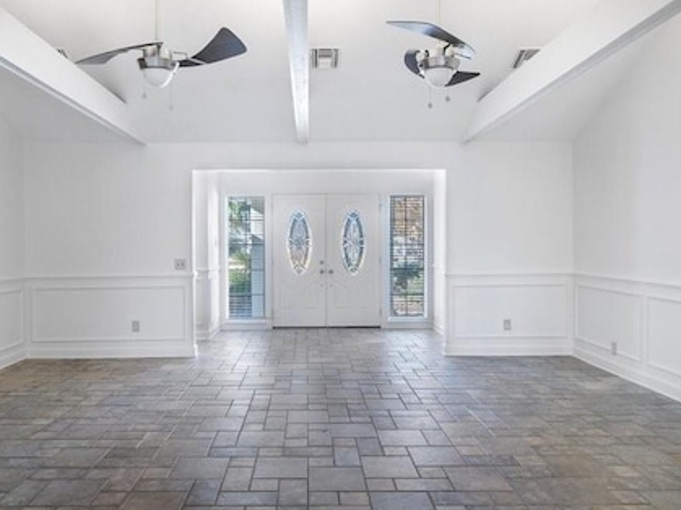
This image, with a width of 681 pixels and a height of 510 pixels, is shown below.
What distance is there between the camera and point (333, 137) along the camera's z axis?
6168 mm

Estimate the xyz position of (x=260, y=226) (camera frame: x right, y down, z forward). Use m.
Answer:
(-1.22, -0.43, 8.49)

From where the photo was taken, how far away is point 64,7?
4469 millimetres

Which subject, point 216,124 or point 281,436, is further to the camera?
point 216,124

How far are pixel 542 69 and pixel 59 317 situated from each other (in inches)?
212

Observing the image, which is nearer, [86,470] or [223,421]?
[86,470]

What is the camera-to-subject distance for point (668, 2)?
2746mm

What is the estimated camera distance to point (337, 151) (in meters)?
6.26

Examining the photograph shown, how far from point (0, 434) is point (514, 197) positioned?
17.3 ft

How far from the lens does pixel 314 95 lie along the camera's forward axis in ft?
18.2

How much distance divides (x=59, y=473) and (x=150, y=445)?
556 mm

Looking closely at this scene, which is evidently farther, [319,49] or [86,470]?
[319,49]

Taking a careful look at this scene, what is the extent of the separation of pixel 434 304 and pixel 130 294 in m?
4.33

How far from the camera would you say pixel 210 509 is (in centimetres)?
263

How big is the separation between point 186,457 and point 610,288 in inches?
167

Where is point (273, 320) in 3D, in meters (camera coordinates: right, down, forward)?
(-1.02, 1.00, 8.46)

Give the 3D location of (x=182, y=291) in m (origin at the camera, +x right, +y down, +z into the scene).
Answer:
(-1.77, 0.41, 6.19)

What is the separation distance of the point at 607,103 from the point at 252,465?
15.3 feet

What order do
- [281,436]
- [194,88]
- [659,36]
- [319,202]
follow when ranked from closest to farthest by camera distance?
1. [281,436]
2. [659,36]
3. [194,88]
4. [319,202]

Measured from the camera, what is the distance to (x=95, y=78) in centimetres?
523

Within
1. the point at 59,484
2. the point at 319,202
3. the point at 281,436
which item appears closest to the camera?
the point at 59,484

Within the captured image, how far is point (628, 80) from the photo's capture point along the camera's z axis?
5060 mm

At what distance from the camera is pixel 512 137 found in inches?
241
